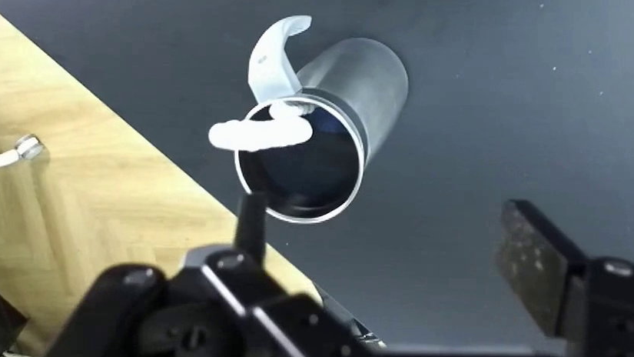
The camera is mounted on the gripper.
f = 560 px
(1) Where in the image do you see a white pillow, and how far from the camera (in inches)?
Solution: I can't spot any white pillow.
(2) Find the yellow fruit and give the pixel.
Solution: I can't answer that: there isn't a yellow fruit in the photo.
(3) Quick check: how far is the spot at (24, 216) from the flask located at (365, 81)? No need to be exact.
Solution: It's about 63 inches.
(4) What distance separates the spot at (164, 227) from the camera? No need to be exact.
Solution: About 63 inches from the camera.
